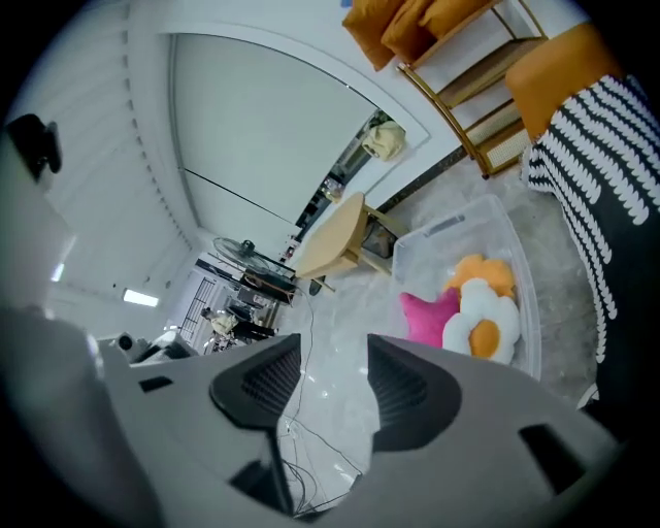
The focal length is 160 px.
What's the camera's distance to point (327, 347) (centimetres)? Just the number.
125.4

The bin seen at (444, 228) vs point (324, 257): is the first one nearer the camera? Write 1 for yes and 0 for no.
1

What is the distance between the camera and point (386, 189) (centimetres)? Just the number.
116.4

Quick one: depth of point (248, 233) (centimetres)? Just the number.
244.2

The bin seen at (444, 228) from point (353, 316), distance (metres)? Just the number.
0.899

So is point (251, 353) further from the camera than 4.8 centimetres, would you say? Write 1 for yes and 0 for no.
1

